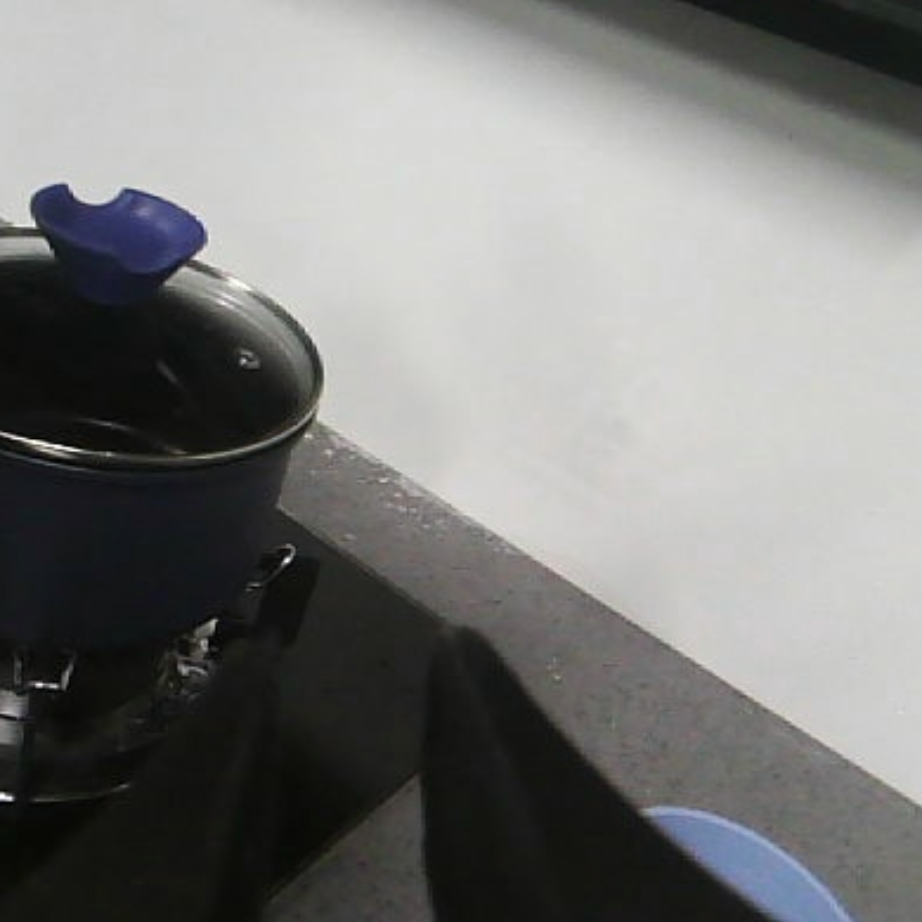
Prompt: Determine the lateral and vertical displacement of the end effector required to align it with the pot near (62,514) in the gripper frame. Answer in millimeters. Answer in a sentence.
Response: The alignment correction needed for the pot near (62,514) in the gripper's frame is 94 mm to the left and 89 mm down.

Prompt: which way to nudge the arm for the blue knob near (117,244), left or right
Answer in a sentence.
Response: Aligning the TCP with the blue knob near (117,244) requires a shift to the left.

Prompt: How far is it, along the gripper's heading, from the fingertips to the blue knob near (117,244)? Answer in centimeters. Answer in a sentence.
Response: Moving straight along its axis, the tool tip reaches the level of the blue knob near (117,244) after 29.1 cm.

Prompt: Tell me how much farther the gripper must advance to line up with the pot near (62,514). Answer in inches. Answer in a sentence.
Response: In the pointing direction, the distance still to close between the jaws and the pot near (62,514) is 9.0 in.

